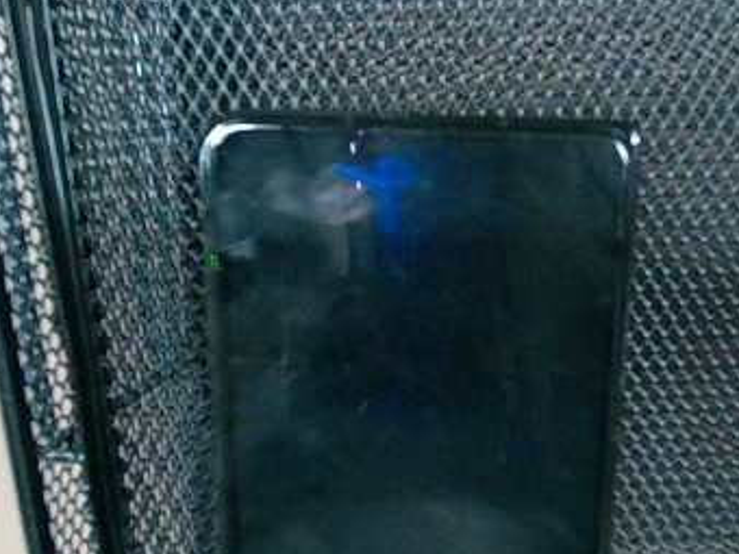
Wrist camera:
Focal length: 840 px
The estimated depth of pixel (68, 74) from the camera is 158 mm.
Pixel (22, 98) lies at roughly 149 mm from the camera.
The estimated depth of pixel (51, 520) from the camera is 157 mm.
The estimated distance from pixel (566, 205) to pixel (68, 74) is 90 mm.
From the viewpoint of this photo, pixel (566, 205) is 142 mm away.
